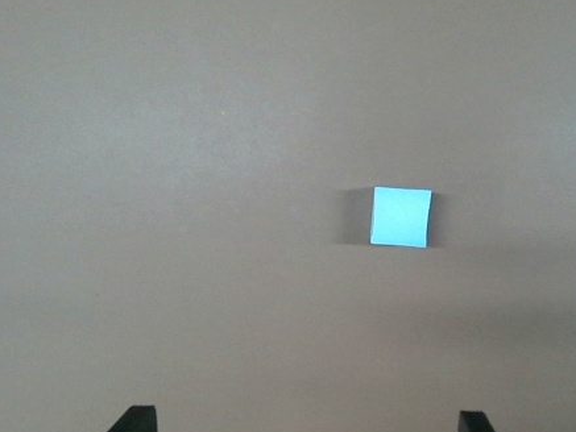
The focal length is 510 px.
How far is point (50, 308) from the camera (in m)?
0.630
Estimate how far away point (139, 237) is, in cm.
61.7
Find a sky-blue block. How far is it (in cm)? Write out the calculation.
Pixel: (402, 208)
Edge pixels: (398, 246), (403, 188)
Span in pixels = √((403 - 398)² + (246 - 188)²) = 58 px
Actual span ≈ 6.2 cm
Depth = focal length × actual span / span in pixels = 510 × 6.2 / 58 = 54.5 cm
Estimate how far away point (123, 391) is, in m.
0.640
